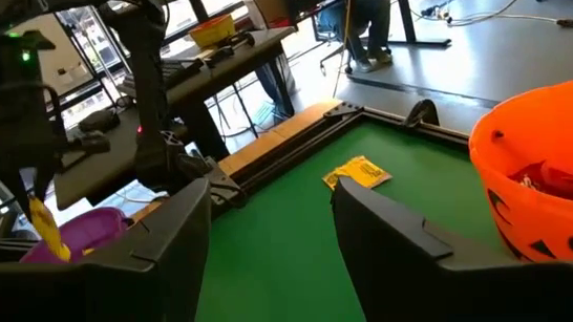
Is the orange bucket near 523,133 left or right of the gripper, and by how much? Reply in plain English.
Answer: 26.7cm to the right or so.
Along the approach direction, how far is the orange bucket near 523,133 past the fingertips? Reply in plain English.
Answer: Around 21.8cm to go.
